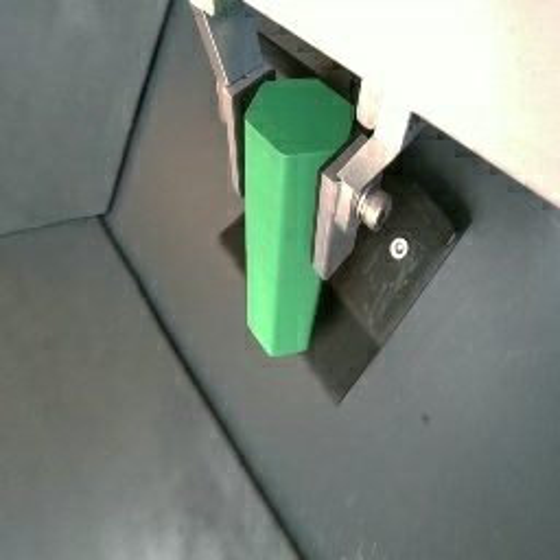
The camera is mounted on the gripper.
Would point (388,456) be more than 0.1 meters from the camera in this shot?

yes

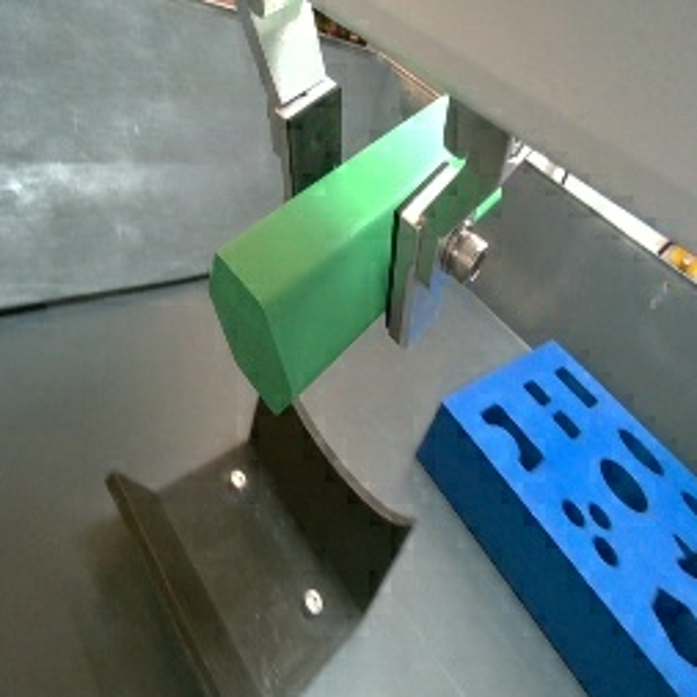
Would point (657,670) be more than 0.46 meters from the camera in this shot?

no

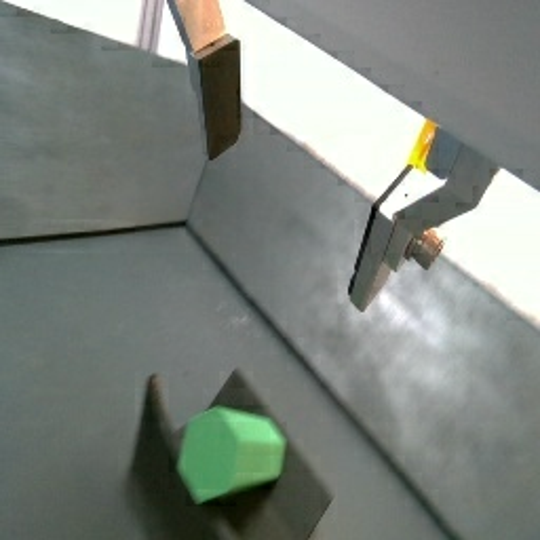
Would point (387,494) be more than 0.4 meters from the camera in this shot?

no

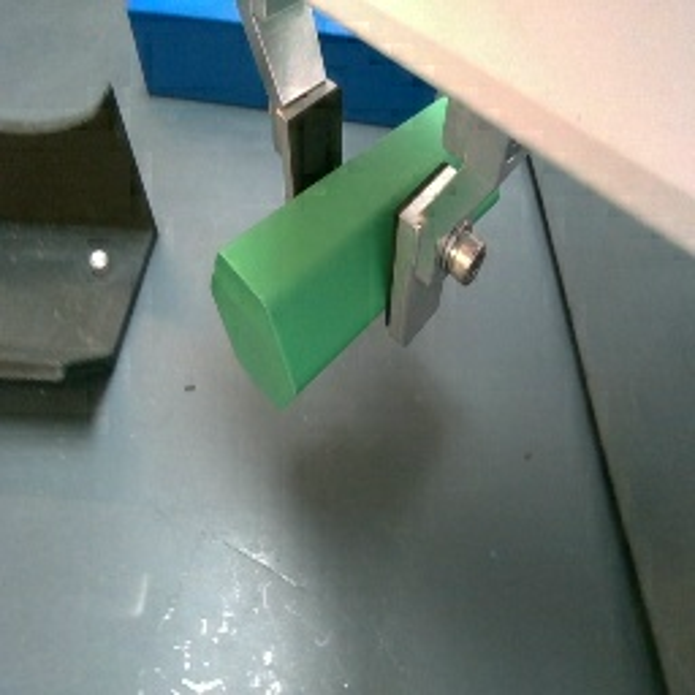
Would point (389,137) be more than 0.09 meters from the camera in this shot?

yes

